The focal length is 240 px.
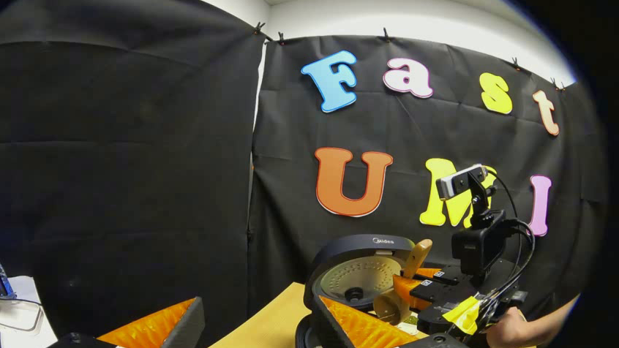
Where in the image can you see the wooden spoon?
(390,305)

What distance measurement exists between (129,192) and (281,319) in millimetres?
606

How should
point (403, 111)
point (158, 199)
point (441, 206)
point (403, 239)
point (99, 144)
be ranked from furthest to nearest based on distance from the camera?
1. point (403, 111)
2. point (441, 206)
3. point (158, 199)
4. point (99, 144)
5. point (403, 239)

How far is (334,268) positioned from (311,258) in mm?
558

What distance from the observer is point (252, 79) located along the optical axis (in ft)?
3.10

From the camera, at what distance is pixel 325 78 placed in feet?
3.20

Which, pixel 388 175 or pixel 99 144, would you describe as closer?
pixel 99 144

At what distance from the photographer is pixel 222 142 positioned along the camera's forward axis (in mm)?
821

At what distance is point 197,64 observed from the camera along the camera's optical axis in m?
0.69

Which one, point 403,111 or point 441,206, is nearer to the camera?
point 441,206

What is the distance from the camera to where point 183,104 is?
26.13 inches

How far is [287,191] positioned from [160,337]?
881 mm

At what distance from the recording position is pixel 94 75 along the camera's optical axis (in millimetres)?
385

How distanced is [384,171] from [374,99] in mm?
349

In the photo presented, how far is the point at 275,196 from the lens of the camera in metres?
0.95

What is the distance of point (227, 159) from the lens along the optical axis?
0.84 metres

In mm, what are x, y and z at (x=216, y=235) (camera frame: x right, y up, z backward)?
(-346, -257, -794)

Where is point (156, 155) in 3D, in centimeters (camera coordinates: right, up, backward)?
(-45.2, 7.8, -59.4)
